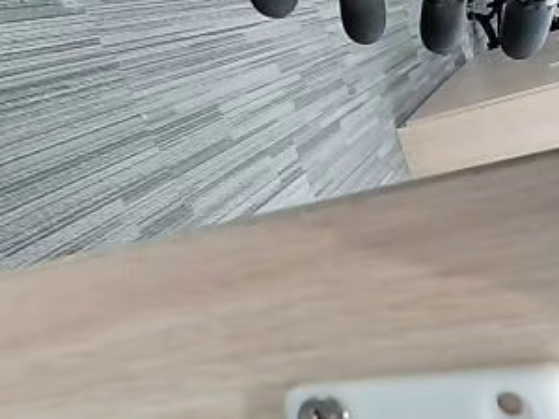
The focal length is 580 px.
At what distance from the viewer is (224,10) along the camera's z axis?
4.724 feet

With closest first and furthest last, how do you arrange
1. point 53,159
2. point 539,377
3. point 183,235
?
point 539,377
point 183,235
point 53,159

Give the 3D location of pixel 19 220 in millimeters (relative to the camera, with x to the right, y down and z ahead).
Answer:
(-359, 14, 932)

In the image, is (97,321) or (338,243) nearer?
(338,243)

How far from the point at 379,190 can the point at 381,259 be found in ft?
0.04

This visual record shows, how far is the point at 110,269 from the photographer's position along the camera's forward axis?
4.98 inches

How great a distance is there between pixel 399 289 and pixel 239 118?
1.34 m

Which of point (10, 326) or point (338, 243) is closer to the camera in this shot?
point (338, 243)

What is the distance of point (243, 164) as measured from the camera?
4.569 feet

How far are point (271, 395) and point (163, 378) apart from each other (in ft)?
0.08

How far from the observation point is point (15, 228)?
924mm

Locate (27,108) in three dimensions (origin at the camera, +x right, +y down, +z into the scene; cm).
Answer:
(-36.7, -15.3, 96.9)

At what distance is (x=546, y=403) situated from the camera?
3.35 inches

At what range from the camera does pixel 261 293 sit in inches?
4.29

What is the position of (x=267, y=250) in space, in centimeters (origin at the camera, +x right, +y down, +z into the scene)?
(-0.2, 0.7, 10.8)

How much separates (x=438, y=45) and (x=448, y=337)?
0.12 m

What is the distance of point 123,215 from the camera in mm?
1087

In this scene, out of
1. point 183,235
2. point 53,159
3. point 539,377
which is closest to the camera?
point 539,377

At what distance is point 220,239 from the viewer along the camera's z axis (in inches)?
4.40

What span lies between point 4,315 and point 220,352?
2.02 inches

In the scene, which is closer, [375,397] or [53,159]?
[375,397]

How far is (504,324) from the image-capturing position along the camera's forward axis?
0.09 meters

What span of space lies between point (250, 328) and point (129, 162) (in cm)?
104.3
